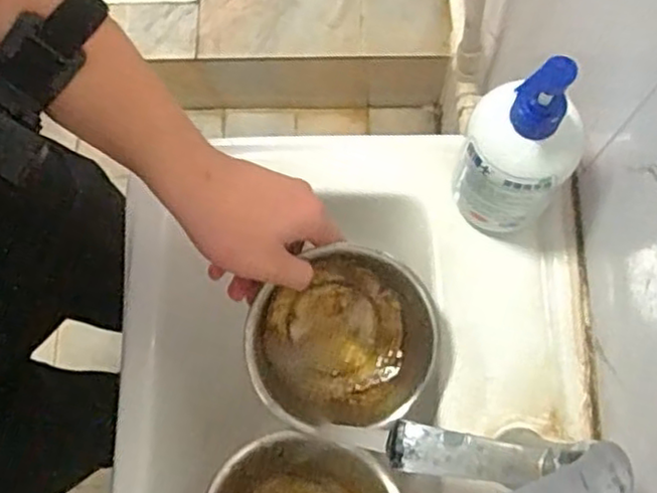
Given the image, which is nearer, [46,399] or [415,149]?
[415,149]

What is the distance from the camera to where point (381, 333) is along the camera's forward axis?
548 mm

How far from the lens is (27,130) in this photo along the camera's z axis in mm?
381

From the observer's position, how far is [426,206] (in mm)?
551

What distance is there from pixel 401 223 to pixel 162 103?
0.226 metres

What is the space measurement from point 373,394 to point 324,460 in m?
0.062

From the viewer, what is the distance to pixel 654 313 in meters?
0.525

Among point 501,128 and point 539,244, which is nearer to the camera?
point 501,128

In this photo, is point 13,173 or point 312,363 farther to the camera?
point 312,363

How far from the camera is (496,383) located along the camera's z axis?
0.516 metres

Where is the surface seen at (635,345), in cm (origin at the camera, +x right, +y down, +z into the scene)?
(23.9, 7.7, 53.4)

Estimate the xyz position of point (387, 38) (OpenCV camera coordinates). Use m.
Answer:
(0.108, -0.376, 1.252)

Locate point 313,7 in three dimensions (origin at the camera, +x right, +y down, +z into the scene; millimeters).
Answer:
(-27, -430, 1249)

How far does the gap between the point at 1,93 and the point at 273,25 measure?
92.8 centimetres

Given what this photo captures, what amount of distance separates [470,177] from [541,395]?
172 millimetres

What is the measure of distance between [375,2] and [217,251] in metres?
0.968

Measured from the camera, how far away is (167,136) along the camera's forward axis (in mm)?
399

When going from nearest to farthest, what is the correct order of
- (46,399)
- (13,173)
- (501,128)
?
(13,173), (501,128), (46,399)

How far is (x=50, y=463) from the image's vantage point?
0.876 meters

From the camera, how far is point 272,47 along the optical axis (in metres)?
1.254

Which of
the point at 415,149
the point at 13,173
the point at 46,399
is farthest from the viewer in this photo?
the point at 46,399

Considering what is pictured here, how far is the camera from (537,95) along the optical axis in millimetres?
402

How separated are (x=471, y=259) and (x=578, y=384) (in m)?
0.122
